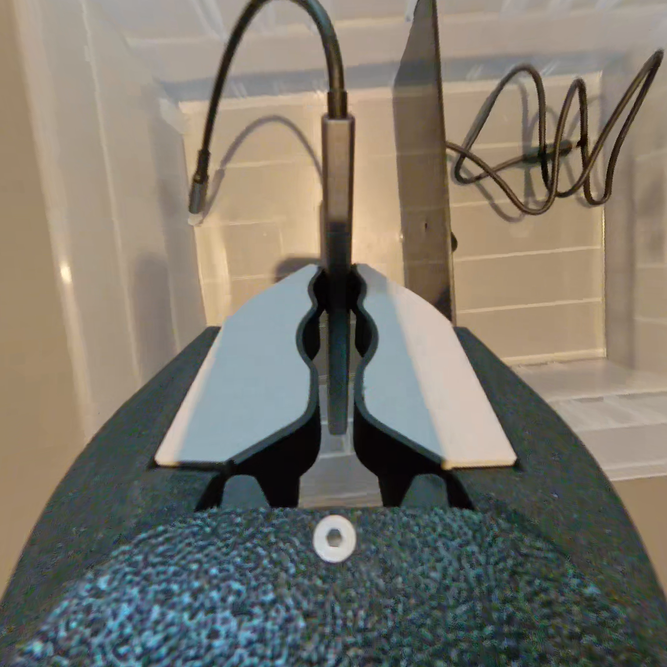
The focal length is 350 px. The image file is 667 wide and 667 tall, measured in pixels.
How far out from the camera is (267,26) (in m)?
0.150

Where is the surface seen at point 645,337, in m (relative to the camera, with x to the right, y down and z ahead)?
(0.184, 0.001, 0.206)

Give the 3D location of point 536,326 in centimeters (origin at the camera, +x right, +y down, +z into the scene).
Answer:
(13.5, -0.6, 23.2)

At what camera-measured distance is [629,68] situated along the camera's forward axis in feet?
0.609

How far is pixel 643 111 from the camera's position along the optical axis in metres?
0.184

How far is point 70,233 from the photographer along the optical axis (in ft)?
0.390

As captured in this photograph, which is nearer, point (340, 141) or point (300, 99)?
point (340, 141)

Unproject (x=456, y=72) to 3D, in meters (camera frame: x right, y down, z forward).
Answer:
(0.074, -0.155, 0.193)

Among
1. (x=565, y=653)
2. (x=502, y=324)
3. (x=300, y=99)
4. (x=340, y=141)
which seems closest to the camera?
(x=565, y=653)

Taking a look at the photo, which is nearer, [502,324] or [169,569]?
[169,569]

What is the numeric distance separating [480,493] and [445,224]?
110mm

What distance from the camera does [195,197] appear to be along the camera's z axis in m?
0.209

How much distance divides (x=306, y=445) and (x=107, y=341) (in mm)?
104

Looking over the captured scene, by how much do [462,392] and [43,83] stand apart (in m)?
0.159

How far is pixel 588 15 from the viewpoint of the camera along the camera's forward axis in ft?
0.512

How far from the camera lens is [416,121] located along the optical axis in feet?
0.551

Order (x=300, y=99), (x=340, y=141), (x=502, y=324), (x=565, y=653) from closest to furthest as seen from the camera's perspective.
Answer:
(x=565, y=653), (x=340, y=141), (x=300, y=99), (x=502, y=324)

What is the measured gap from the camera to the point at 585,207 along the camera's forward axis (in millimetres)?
219

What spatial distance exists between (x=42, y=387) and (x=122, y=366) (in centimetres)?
13.4

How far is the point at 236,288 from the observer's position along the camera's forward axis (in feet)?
0.735

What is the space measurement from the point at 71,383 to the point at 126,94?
0.579ft
